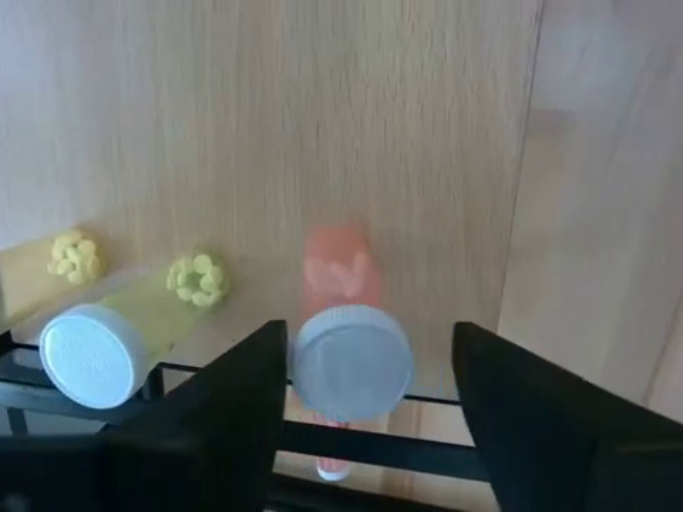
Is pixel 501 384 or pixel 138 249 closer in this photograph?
pixel 501 384

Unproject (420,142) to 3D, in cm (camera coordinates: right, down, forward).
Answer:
(2.4, -3.4, 13.9)

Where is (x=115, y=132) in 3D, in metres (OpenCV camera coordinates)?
(-0.077, -0.042, 0.155)

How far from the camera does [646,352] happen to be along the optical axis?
293 millimetres

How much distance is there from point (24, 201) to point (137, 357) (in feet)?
0.34

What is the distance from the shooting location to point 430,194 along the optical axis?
0.471 ft

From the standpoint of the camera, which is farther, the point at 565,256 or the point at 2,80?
the point at 565,256

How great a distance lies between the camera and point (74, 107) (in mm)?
155

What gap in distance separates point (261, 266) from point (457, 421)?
90 millimetres

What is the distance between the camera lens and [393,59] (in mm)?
134

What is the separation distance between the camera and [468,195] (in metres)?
0.14

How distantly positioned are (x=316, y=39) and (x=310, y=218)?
54mm

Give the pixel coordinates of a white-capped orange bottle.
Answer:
(347, 305)

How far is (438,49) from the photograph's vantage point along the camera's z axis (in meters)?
0.13

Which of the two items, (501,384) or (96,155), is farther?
(96,155)

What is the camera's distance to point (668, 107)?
250mm

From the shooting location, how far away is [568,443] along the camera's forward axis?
6.3cm

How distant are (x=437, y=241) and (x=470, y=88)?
4.6cm
